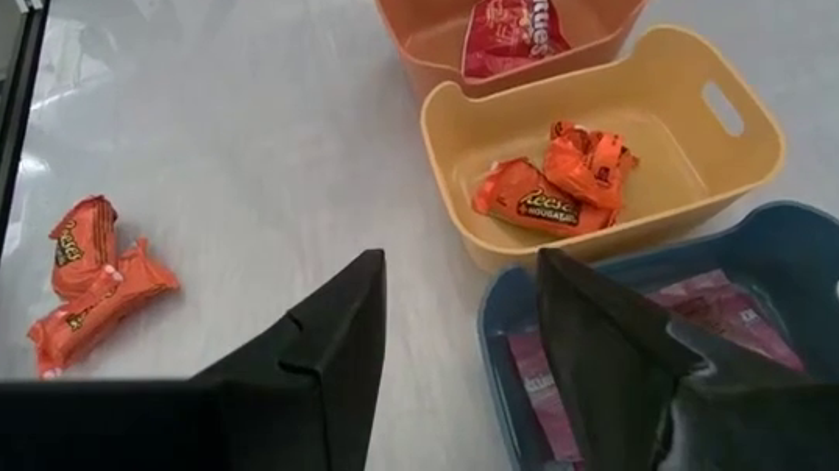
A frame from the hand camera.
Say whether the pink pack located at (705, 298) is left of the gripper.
no
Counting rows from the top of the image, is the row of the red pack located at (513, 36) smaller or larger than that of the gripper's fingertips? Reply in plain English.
The row number is smaller for the red pack located at (513, 36).
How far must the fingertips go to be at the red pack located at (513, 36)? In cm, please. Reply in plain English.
I'd put it at 25.3 centimetres.
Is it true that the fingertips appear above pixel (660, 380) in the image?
Yes.
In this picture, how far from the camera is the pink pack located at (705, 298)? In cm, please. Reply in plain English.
23.9 centimetres.
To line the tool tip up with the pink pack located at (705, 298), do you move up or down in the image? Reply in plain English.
I'd say down.
